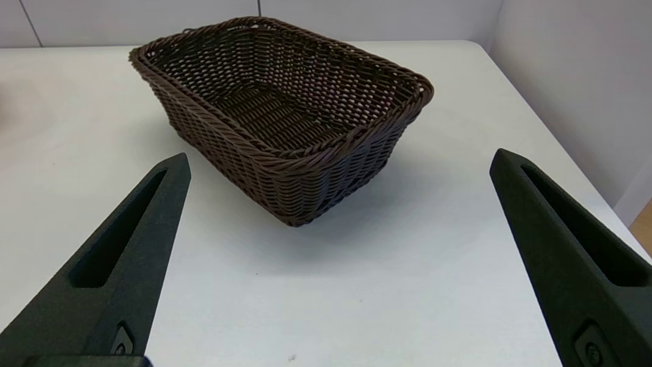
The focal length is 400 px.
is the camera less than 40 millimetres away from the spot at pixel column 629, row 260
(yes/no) No
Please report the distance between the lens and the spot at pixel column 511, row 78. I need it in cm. About 65.5 centimetres
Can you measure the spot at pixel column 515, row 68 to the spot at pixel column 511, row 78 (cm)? About 1.8 centimetres
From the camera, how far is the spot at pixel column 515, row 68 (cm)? About 64.1 centimetres
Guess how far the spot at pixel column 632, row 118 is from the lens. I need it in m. About 0.415 metres
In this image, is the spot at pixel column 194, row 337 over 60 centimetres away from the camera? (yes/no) No
